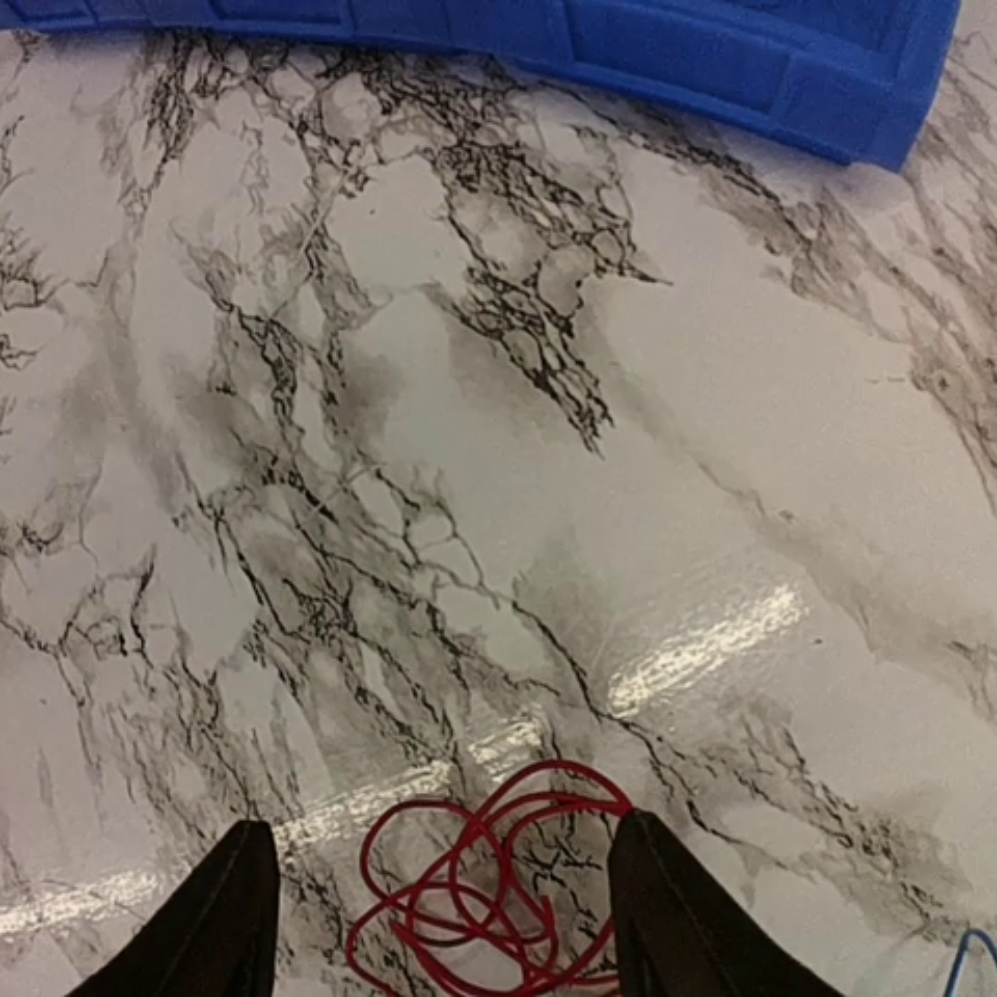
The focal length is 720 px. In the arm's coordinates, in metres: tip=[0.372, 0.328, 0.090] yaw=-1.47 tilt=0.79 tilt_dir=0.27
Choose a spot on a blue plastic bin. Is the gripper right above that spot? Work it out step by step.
Blue plastic bin: at (833, 77)
Spot straight below the gripper: (498, 800)
Gap right in the image: about 0.106 m
Gap up in the image: about 0.175 m
Image right, in the arm's axes = (cos(yaw), sin(yaw)) = (cos(-1.47), sin(-1.47)) = (0.101, -0.995)
Image up, in the arm's axes = (-sin(yaw), cos(yaw)) = (0.995, 0.101)
Move = gap right * image right + gap up * image up = 0.106 * (0.101, -0.995) + 0.175 * (0.995, 0.101) = (0.185, -0.088) m
New position = tip + move = (0.372, 0.328) + (0.185, -0.088) = (0.557, 0.240) m
Distance to move = sqrt(0.185^2 + (-0.088)^2) = 0.205 m
Lined up (within 0.02 m)? 0.205 >= 0.02, so no
